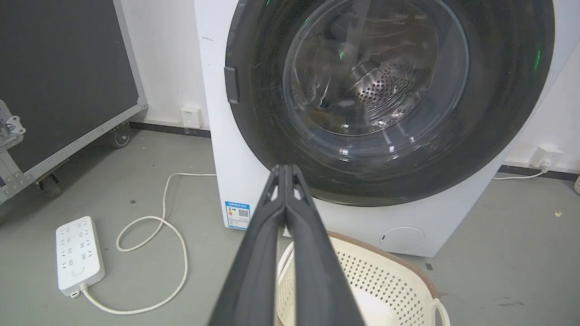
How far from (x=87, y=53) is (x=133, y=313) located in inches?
34.68

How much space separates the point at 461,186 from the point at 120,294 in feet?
2.77

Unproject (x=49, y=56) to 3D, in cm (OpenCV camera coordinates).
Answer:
(-74.7, -31.9, 65.0)

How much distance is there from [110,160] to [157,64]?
19.41 inches

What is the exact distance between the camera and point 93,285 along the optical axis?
547 mm

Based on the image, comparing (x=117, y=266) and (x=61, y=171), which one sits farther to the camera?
(x=61, y=171)

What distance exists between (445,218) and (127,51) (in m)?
1.33

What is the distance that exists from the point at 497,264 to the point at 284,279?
0.67 meters

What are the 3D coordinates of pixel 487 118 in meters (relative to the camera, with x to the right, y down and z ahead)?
(0.322, -0.063, 0.343)

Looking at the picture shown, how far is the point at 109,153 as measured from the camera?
1.05 meters

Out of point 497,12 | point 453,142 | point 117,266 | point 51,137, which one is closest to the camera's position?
point 497,12

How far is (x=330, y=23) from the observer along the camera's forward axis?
36.4 cm

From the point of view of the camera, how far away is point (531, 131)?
90.9 cm

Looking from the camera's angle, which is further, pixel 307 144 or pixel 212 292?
pixel 212 292

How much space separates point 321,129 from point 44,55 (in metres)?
0.87

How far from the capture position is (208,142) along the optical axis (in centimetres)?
114.1

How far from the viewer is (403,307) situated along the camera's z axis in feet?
1.60

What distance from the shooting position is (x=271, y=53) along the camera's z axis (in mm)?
373

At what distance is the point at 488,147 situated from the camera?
14.16 inches

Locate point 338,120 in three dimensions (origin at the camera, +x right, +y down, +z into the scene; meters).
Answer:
(0.107, -0.078, 0.466)

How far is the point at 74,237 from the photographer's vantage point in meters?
0.63

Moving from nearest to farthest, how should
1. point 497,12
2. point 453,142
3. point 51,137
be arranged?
point 497,12 < point 453,142 < point 51,137

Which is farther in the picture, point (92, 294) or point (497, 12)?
point (92, 294)
